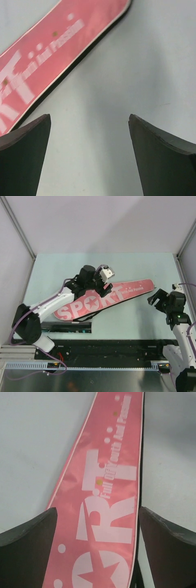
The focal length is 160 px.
Query: how far is the bag near (40, 53) from the spot at pixel (44, 64) in real life
Result: 2.4 centimeters
Query: quick q: the bag near (40, 53) under 16 centimeters from the cam? Write 1 for yes and 0 for no.
Result: 0
Query: How far does the spot at pixel (133, 88) sit from the spot at pixel (40, 180)?
Result: 28.7 centimeters
